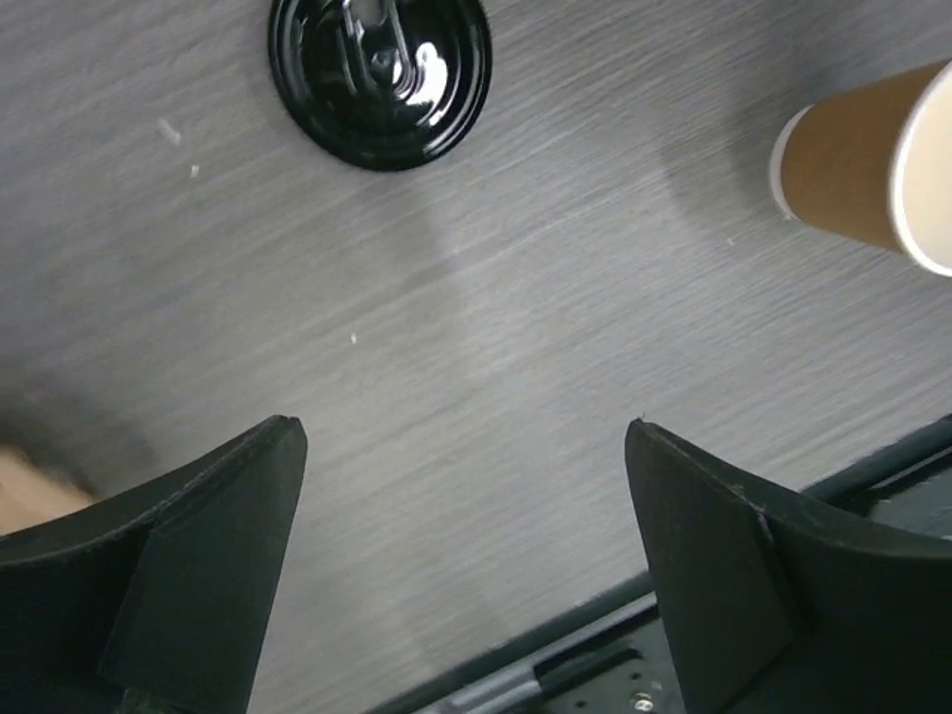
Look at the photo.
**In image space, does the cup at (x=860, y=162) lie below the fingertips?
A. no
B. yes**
A

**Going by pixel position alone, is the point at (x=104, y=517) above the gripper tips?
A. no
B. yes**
A

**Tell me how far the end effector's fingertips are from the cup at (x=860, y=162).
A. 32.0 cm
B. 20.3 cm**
B

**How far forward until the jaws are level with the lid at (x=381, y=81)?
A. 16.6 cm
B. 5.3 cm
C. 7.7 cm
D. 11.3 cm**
A

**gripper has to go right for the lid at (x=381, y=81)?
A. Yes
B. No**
B

